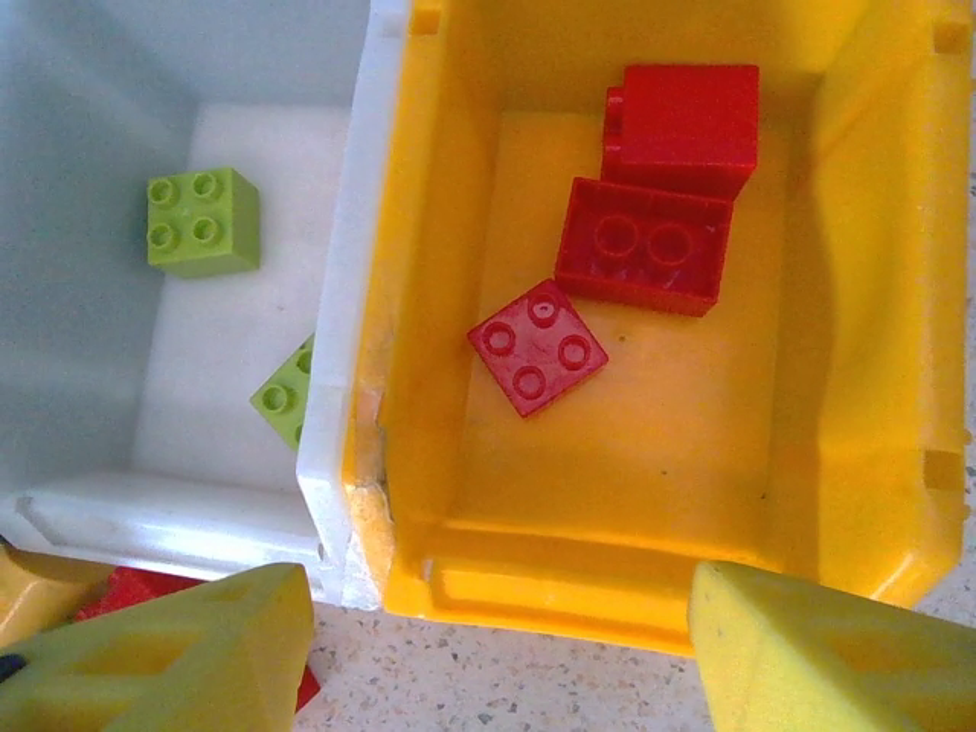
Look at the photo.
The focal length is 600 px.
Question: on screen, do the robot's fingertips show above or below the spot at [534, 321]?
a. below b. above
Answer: a

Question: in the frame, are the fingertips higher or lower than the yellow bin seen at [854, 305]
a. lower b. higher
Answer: a

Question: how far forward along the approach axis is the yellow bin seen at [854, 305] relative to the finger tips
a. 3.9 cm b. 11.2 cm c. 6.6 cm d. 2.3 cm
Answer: c

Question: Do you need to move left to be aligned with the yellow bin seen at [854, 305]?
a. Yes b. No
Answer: b

